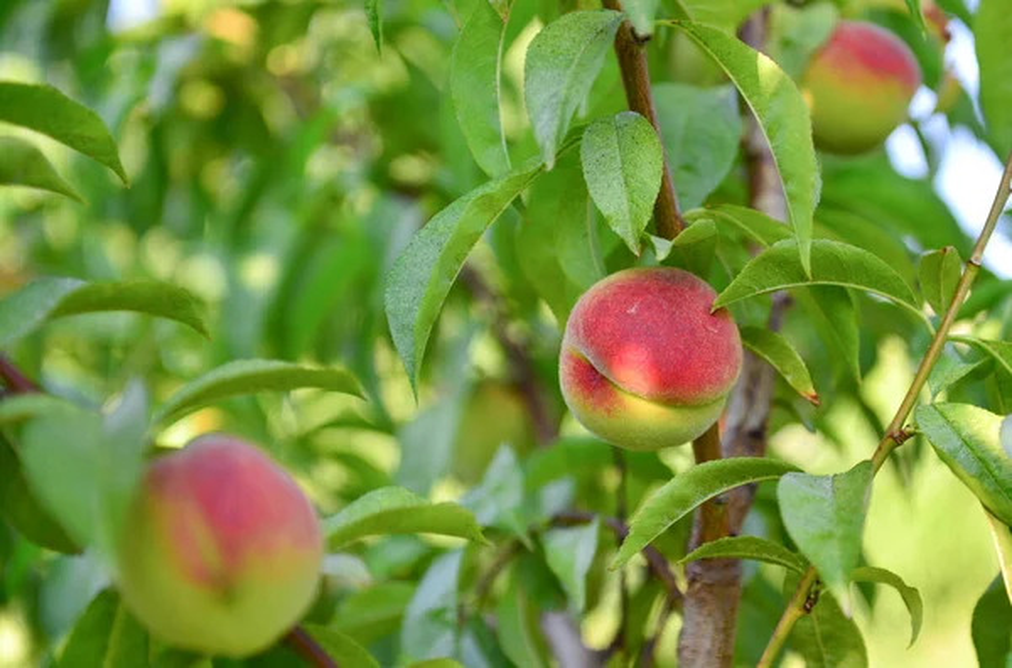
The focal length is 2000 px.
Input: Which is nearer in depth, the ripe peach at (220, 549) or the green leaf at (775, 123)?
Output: The ripe peach.
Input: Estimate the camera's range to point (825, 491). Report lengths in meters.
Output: About 0.648 meters.
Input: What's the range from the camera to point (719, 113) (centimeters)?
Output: About 87.1 centimeters.
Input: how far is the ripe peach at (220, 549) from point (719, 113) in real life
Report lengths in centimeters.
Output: About 38.6 centimeters.
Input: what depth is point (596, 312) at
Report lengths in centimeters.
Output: About 70.3 centimeters.
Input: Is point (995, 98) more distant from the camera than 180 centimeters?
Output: No.
